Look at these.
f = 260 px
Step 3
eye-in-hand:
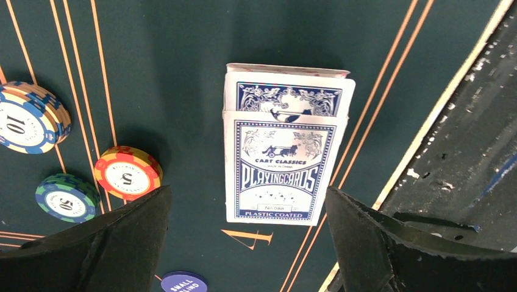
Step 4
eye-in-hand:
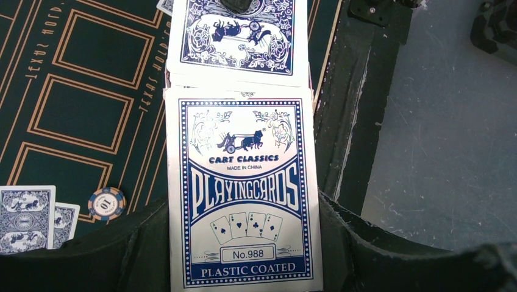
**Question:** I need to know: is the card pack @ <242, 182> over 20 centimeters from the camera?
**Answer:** nope

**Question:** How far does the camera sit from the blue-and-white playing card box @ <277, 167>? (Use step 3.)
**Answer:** 15.7 centimeters

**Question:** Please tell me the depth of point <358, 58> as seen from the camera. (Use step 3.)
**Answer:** 13.9 centimeters

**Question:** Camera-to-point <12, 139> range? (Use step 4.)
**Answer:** 32.1 centimeters

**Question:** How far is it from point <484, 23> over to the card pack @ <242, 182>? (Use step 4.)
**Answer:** 55.0 centimeters

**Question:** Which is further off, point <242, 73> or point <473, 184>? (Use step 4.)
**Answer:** point <473, 184>

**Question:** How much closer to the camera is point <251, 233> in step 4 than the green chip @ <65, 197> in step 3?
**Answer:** 7.4 centimeters

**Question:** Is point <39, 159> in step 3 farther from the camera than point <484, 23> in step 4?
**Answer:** nope

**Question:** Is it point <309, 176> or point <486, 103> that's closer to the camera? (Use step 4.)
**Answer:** point <309, 176>

